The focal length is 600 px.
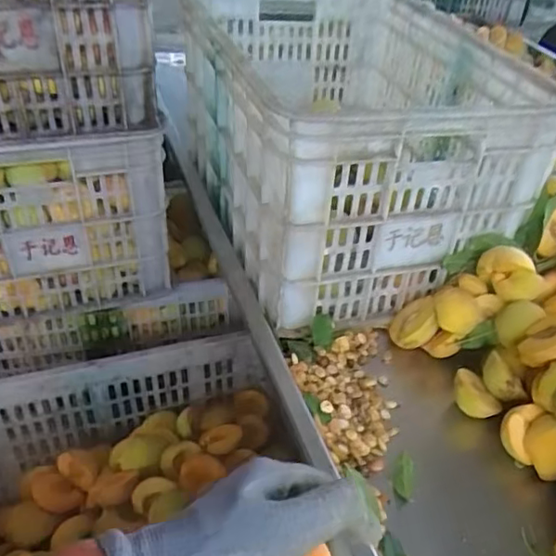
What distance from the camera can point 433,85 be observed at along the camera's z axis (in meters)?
0.910

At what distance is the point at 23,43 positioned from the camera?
2.317 ft

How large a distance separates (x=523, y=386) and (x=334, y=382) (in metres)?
0.205

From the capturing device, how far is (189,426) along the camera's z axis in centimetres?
82.9

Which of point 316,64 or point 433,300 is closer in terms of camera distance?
point 433,300

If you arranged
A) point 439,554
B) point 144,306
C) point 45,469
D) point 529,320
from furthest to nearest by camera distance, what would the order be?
point 144,306
point 45,469
point 529,320
point 439,554

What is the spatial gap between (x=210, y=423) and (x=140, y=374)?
12.1 cm

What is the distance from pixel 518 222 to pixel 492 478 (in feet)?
1.005

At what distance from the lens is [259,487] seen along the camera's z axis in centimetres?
33.6

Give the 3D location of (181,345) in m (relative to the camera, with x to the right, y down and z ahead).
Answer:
(-0.137, 0.098, 0.870)

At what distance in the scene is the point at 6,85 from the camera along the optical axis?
2.361 feet

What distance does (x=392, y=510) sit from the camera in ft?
1.729

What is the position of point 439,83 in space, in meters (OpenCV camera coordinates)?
(0.239, -0.285, 0.898)

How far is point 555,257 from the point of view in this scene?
70.1 cm

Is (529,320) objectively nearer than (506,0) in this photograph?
Yes

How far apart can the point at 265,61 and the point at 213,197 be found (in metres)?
0.270

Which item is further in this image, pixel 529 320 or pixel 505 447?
pixel 529 320

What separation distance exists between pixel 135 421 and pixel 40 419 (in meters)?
0.129

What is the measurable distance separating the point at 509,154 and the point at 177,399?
57.4 cm

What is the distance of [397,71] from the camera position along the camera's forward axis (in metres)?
1.023

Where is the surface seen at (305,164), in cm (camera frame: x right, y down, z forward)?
(2.8, -10.7, 58.7)

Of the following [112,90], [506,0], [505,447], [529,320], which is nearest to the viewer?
[505,447]

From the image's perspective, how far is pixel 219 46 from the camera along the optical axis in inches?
28.80
